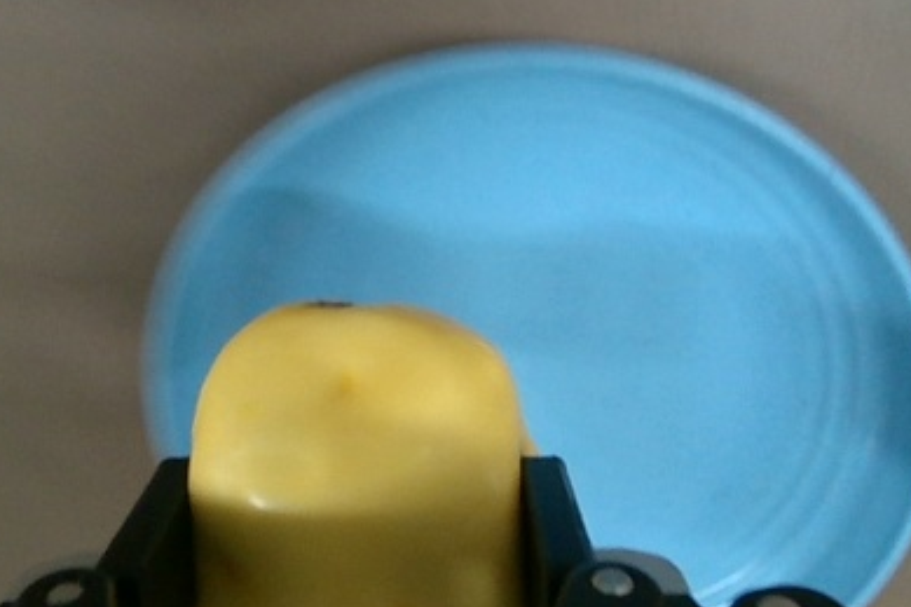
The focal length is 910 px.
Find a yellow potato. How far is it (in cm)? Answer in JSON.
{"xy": [361, 441], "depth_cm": 12.8}
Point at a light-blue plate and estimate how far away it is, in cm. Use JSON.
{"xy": [701, 301], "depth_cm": 22.7}
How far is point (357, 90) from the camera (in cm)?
22.0
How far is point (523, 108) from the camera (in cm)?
21.9
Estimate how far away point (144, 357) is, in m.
0.263
